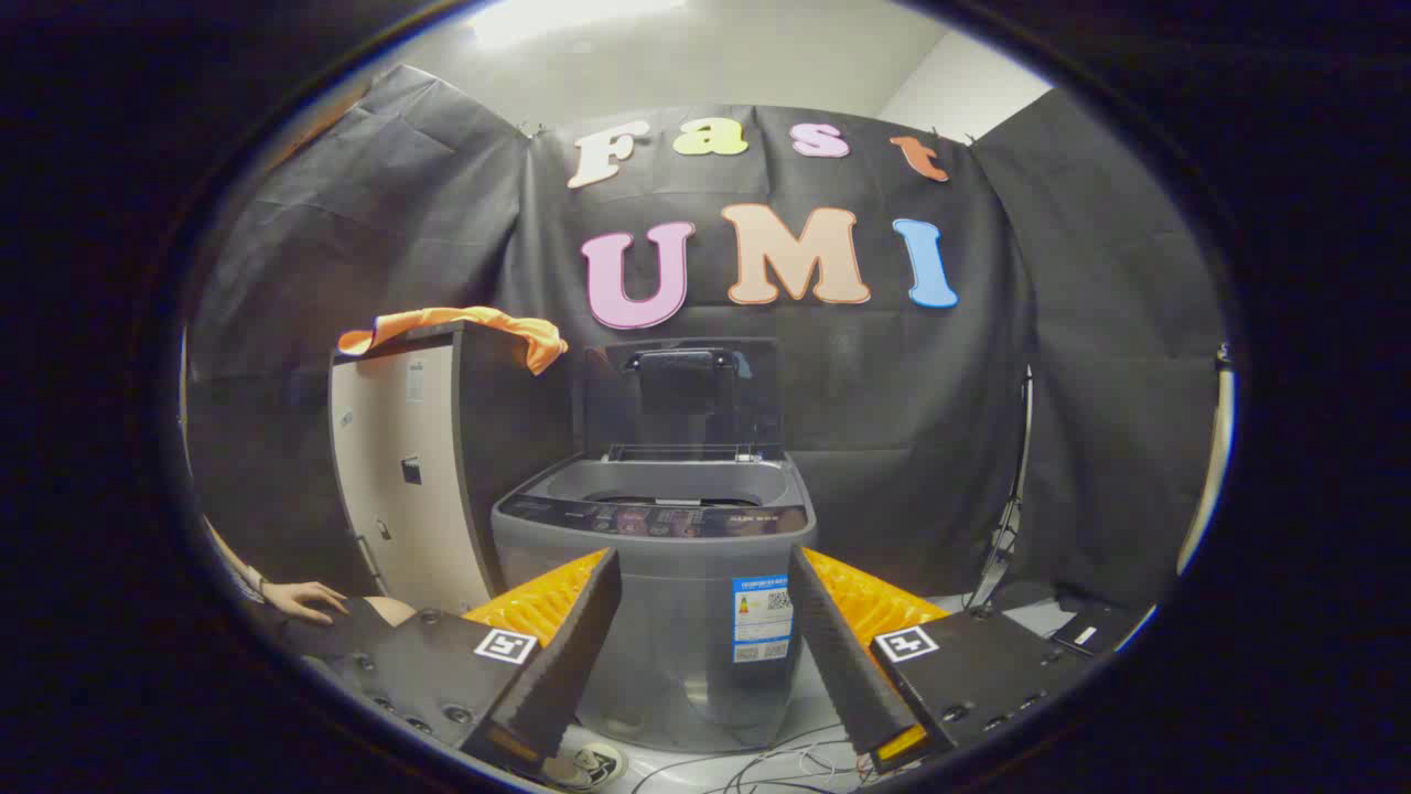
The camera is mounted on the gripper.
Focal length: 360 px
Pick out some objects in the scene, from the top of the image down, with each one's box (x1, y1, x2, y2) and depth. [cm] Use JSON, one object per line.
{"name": "black curtain", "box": [497, 106, 1032, 593], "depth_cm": 78.1}
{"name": "colorful foam letter", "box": [722, 204, 870, 304], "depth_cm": 73.9}
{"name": "colorful foam letter", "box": [893, 218, 958, 308], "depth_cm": 74.3}
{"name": "colorful foam letter", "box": [581, 222, 694, 330], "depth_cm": 83.1}
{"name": "gray washing machine", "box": [492, 339, 816, 752], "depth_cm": 58.0}

